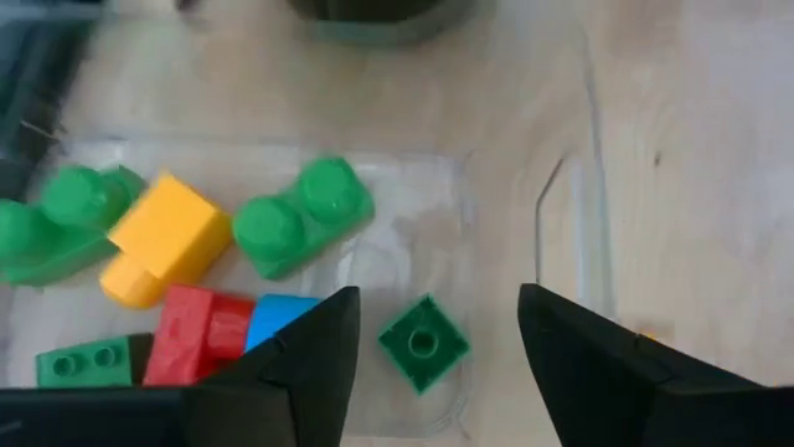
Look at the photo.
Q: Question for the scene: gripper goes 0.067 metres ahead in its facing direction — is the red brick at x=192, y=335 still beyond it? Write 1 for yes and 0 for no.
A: 0
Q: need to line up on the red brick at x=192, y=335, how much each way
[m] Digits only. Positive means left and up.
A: [+0.094, -0.041]
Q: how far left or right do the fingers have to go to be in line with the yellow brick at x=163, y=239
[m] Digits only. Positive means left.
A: +0.111
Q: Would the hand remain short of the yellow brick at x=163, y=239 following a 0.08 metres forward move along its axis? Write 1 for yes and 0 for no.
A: 0
